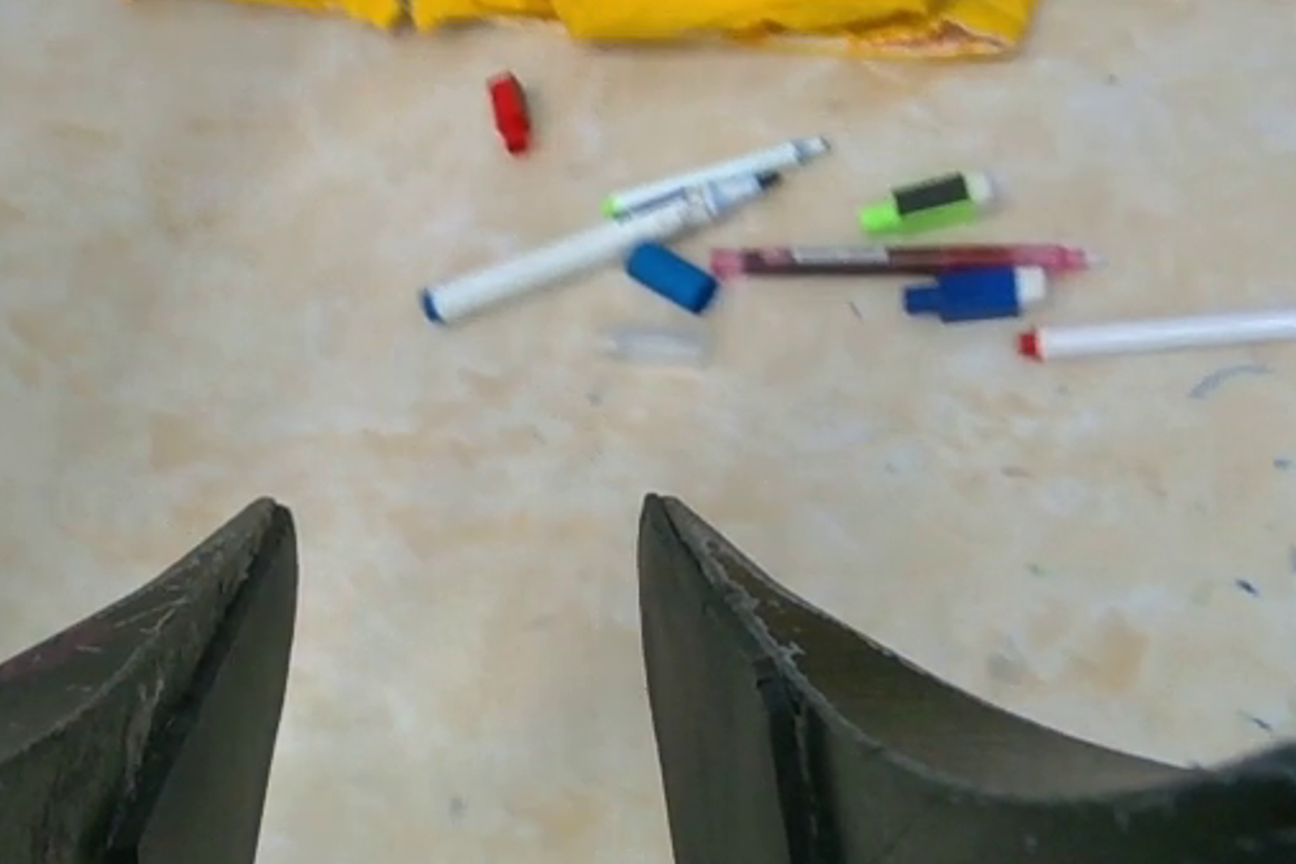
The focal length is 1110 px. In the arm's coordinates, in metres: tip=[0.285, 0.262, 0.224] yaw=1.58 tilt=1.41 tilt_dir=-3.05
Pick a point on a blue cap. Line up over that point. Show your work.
Blue cap: at (658, 264)
Spot straight below the gripper: (788, 771)
Offset right in the picture: about -0.018 m
Offset up in the picture: about 0.165 m
Picture right, in the arm's axes = (cos(yaw), sin(yaw)) = (cos(1.58), sin(1.58)) = (-0.009, 1.000)
Picture up, in the arm's axes = (-sin(yaw), cos(yaw)) = (-1.000, -0.009)
Move = offset right * picture right + offset up * picture up = -0.018 * (-0.009, 1.000) + 0.165 * (-1.000, -0.009) = (-0.165, -0.019) m
Target = tip + move = (0.285, 0.262) + (-0.165, -0.019) = (0.120, 0.243) m
Distance to move = sqrt((-0.165)^2 + (-0.019)^2) = 0.166 m
Already lined up (within 0.02 m)? 0.166 >= 0.02, so no
